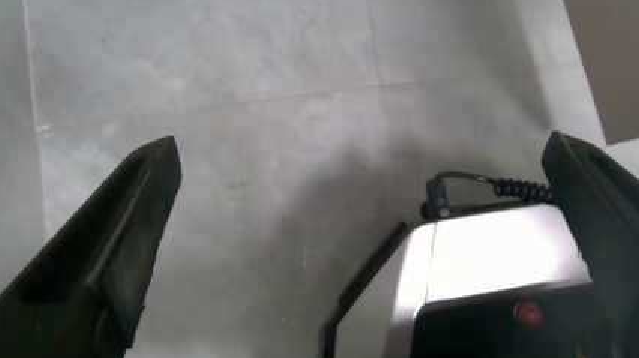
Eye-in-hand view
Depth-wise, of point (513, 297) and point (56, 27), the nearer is point (513, 297).
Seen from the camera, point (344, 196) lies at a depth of 82.3 cm.
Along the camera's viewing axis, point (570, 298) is 55.2 cm out.
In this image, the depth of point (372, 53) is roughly 84.7 cm.
